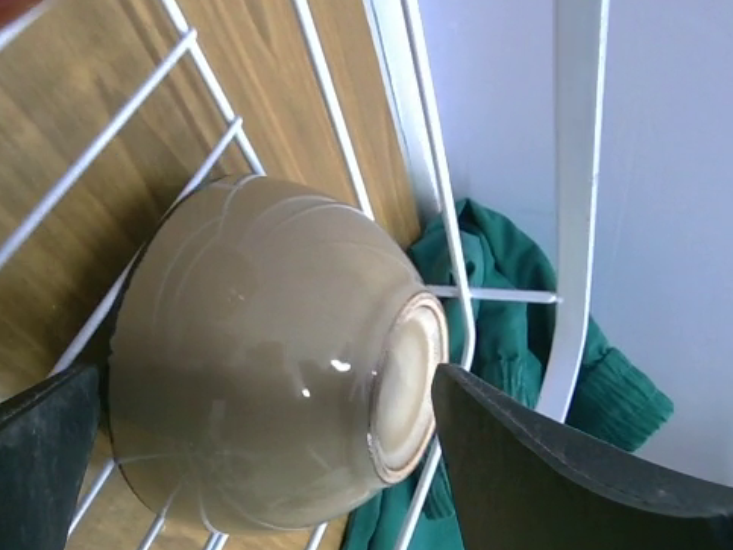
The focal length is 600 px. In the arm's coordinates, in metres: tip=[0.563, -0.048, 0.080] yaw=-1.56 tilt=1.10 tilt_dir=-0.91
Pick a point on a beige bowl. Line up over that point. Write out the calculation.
Beige bowl: pixel (279, 341)
Where the gripper would land: (263, 381)
Offset right in the picture ≈ -0.006 m, ignoring height (the point only appears right of the landing spot because of the viewpoint)
Offset up in the picture ≈ 0.014 m
Picture right, in the arm's axes = (cos(yaw), sin(yaw)) = (cos(-1.56), sin(-1.56)) = (0.011, -1.000)
Picture up, in the arm's axes = (-sin(yaw), cos(yaw)) = (1.000, 0.011)
Move = offset right × picture right + offset up × picture up = -0.006 × (0.011, -1.000) + 0.014 × (1.000, 0.011) = (0.014, 0.006) m
Target = tip + move = (0.563, -0.048) + (0.014, 0.006) = (0.577, -0.042) m
Distance to move = √(0.014² + 0.006²) = 0.015 m
Lined up already (within 0.02 m)? 0.015 < 0.02, so yes
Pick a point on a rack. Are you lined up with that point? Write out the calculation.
Rack: pixel (574, 116)
Where the gripper would land: (263, 381)
Offset right in the picture ≈ 0.059 m
Offset up in the picture ≈ 0.063 m
Picture right, in the arm's axes = (cos(yaw), sin(yaw)) = (cos(-1.56), sin(-1.56)) = (0.011, -1.000)
Picture up, in the arm's axes = (-sin(yaw), cos(yaw)) = (1.000, 0.011)
Move = offset right × picture right + offset up × picture up = 0.059 × (0.011, -1.000) + 0.063 × (1.000, 0.011) = (0.064, -0.058) m
Target = tip + move = (0.563, -0.048) + (0.064, -0.058) = (0.627, -0.106) m
Distance to move = √(0.064² + (-0.058)²) = 0.086 m
Lined up (within 0.02 m)? 0.086 ≥ 0.02, so no
